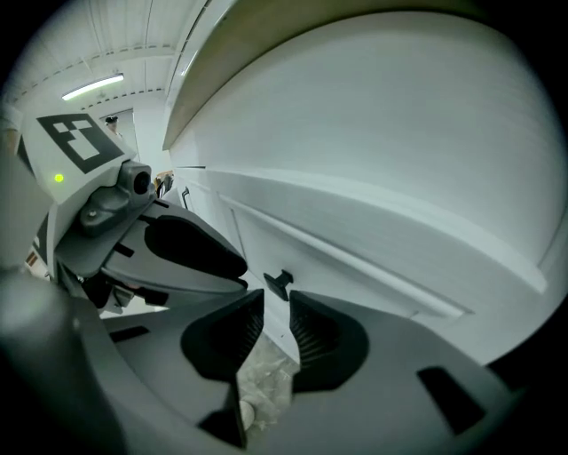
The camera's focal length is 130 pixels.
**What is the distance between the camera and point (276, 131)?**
About 7.1 cm

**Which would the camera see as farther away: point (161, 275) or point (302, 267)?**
Point (302, 267)

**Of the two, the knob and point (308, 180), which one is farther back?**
The knob

